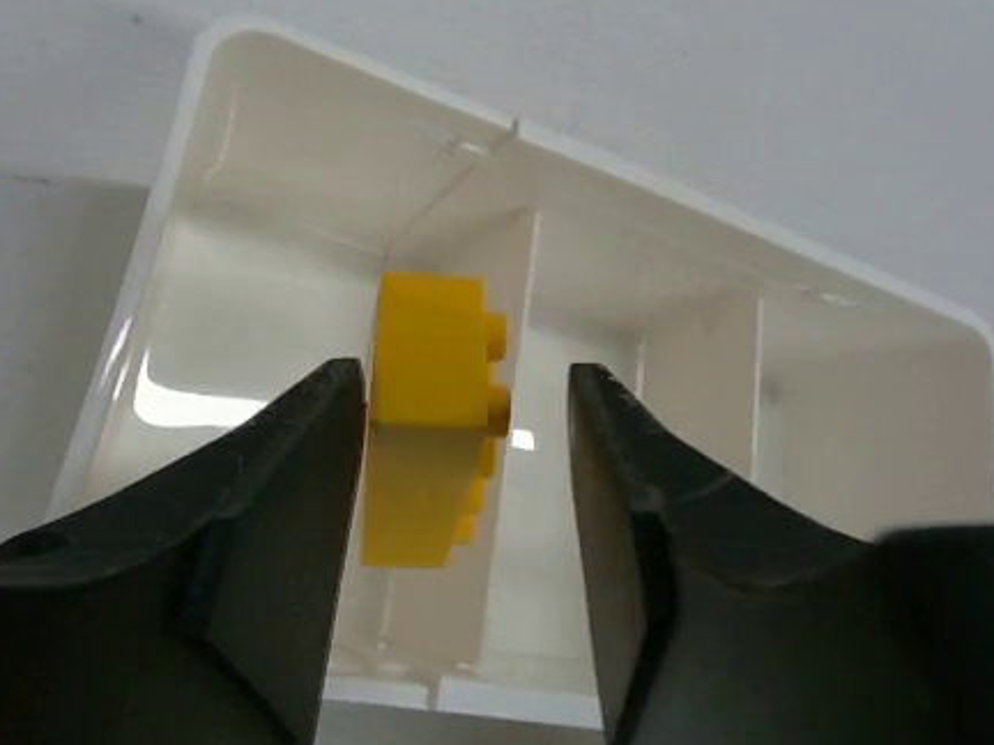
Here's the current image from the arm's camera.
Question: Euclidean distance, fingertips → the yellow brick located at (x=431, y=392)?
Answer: Close to 1.4 cm.

